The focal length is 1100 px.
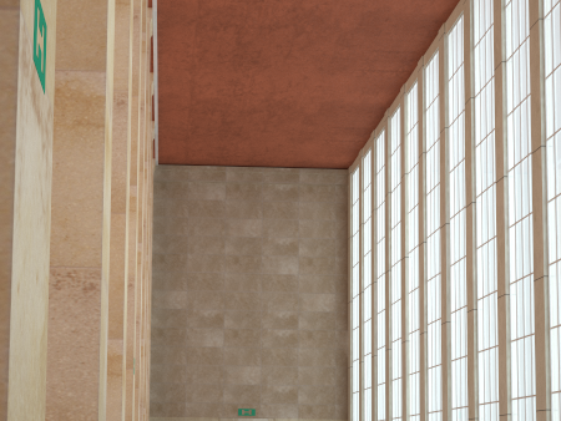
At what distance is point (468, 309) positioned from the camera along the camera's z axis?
3628 cm

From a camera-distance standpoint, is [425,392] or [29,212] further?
[425,392]

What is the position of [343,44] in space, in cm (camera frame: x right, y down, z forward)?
(236, -626, 4327)

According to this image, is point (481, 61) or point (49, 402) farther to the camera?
point (481, 61)

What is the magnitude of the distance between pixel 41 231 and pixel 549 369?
24.9 m

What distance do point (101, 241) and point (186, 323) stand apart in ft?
156

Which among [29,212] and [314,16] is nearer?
[29,212]

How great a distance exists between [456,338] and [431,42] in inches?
467

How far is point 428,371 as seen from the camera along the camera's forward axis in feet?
137

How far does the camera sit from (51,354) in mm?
10933

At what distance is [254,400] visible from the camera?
57.9 m

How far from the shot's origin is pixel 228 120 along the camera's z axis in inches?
2066

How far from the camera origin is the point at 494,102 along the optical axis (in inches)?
1381

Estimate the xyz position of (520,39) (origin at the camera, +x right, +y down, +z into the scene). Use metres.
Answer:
(6.85, -4.84, 32.85)

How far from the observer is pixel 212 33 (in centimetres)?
4207

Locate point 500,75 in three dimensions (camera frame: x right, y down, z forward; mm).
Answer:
(6545, -3972, 34089)

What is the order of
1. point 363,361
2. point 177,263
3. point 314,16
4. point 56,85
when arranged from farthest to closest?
point 177,263
point 363,361
point 314,16
point 56,85

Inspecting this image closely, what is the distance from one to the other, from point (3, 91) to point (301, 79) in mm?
42656

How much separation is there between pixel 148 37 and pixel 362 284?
68.1ft

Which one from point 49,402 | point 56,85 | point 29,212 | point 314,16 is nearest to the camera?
point 29,212

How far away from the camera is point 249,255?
5961cm

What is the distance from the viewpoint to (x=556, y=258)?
28.8 meters

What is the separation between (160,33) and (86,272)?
3177 centimetres
